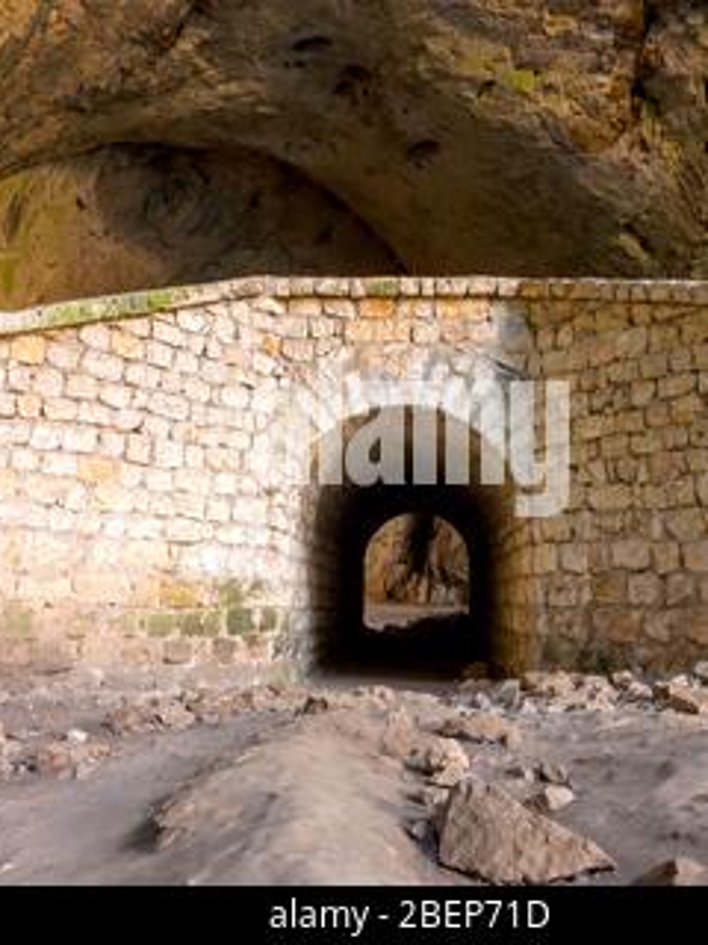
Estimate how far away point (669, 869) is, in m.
2.512
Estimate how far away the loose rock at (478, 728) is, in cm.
410.9
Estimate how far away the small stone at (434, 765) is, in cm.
358.6
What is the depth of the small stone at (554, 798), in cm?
326.4
